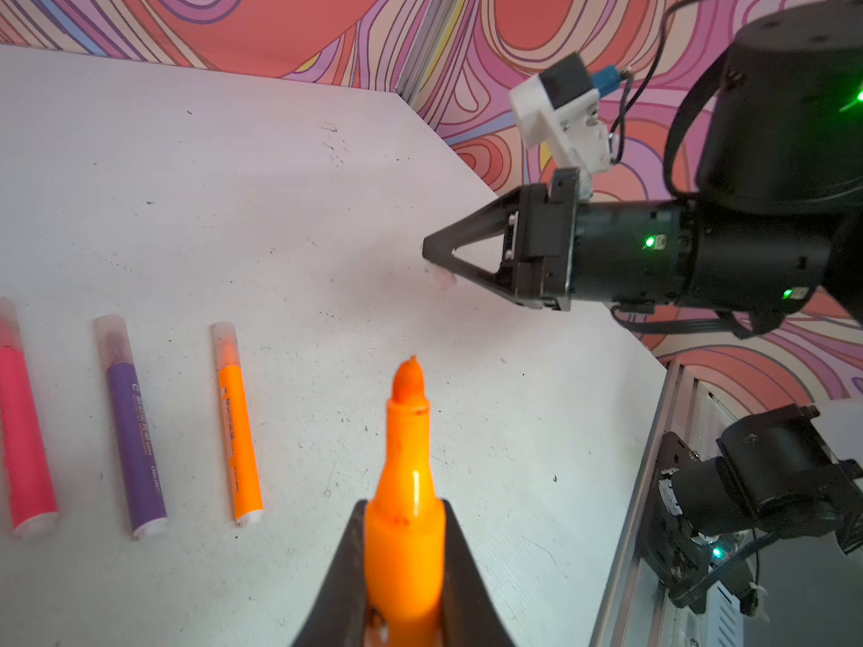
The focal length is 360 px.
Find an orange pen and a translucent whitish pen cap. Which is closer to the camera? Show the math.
Orange pen: pixel (249, 508), depth ≈ 21.3 cm
Translucent whitish pen cap: pixel (109, 327), depth ≈ 24.2 cm
Comparison: 21.3 < 24.2
Answer: orange pen
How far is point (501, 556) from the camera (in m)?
0.274
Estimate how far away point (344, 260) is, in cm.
39.2
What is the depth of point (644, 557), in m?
0.332
